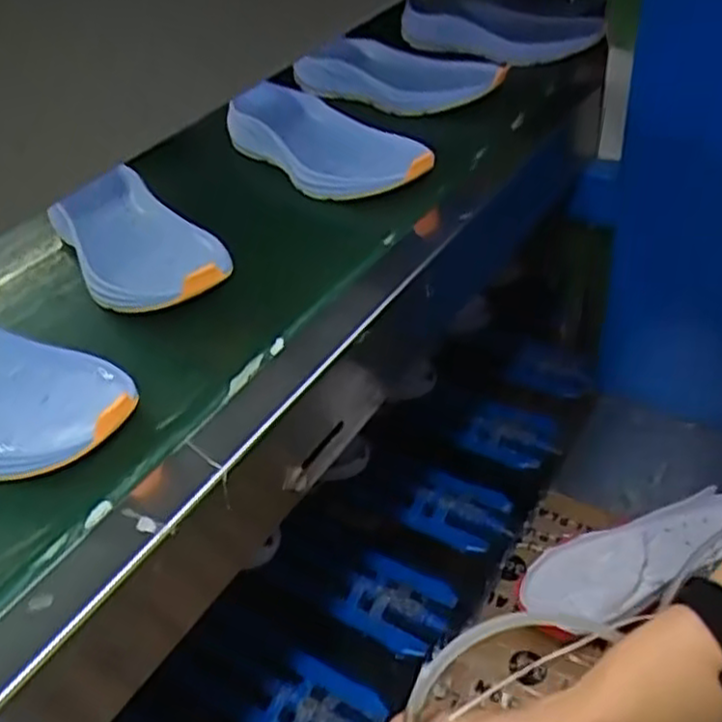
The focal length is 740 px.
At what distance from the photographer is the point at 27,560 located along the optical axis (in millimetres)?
371

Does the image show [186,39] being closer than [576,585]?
No

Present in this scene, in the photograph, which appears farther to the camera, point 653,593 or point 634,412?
point 634,412

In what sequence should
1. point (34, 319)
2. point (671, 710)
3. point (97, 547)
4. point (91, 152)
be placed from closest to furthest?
point (671, 710) < point (97, 547) < point (34, 319) < point (91, 152)

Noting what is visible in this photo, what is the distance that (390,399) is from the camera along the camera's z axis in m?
0.852

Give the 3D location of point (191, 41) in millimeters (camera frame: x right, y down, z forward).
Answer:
(-188, -355, 823)

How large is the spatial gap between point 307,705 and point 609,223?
0.557 metres

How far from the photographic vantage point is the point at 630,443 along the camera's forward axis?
0.866 meters

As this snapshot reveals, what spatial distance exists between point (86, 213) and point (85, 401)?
7.71 inches

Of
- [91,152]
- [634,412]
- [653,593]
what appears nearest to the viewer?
[653,593]

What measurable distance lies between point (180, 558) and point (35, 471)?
1.254 feet

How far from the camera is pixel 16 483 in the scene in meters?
0.410

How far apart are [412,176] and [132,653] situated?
1.692 ft

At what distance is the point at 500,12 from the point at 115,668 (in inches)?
27.27

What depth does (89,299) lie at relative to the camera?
1.717ft

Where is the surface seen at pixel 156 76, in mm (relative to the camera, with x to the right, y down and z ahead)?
(-237, -331, 861)

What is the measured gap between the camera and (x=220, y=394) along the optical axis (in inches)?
17.70

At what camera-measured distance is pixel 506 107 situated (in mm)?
657

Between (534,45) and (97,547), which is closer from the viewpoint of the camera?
(97,547)

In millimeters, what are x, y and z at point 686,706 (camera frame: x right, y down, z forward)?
(148, 156, 336)

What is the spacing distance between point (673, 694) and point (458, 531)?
0.502 meters

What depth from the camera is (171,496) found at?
442 mm

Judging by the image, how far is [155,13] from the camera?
78.8 centimetres
